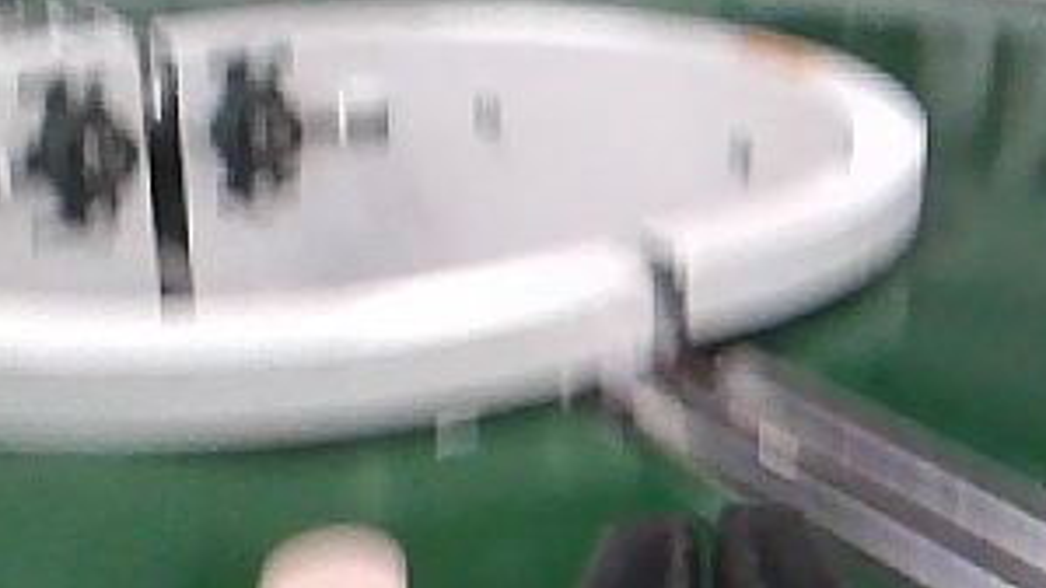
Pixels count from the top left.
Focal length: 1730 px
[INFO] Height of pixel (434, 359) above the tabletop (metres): 0.025
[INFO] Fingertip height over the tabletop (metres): 0.221
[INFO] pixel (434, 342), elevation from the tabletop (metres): 0.032
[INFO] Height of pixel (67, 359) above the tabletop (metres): 0.034
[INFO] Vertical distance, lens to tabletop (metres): 0.287
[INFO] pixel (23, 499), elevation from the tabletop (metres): 0.000
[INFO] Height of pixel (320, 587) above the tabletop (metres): 0.059
